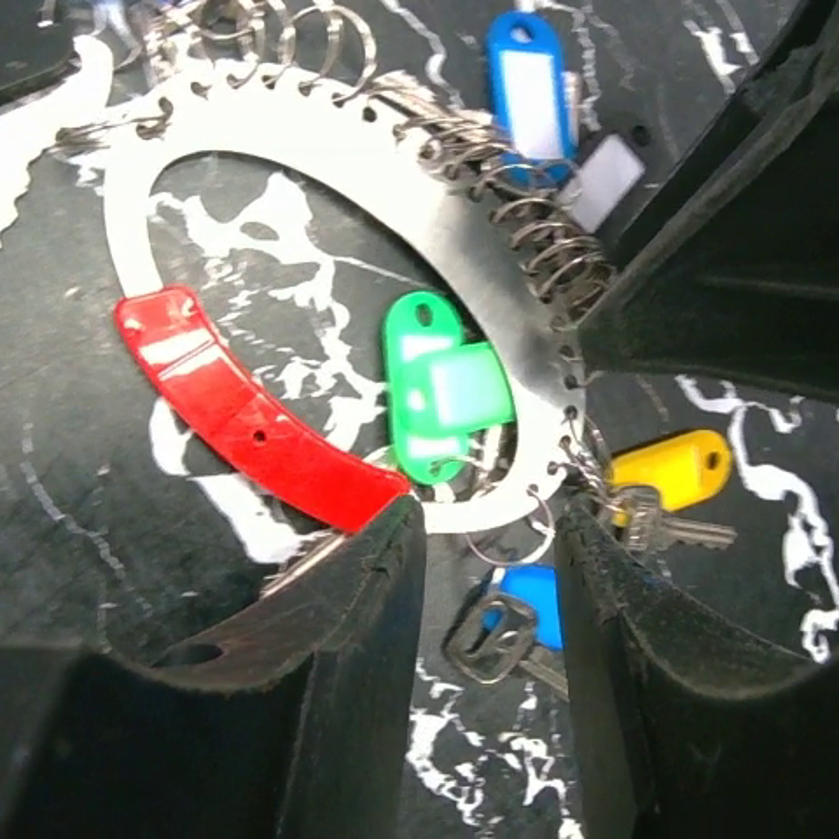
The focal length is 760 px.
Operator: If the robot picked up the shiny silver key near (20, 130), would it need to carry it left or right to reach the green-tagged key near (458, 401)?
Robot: right
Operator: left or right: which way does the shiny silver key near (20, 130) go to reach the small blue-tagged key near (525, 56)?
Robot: right
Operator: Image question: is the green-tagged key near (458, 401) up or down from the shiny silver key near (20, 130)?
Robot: down
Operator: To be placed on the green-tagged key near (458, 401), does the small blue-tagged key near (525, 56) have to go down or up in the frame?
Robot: down
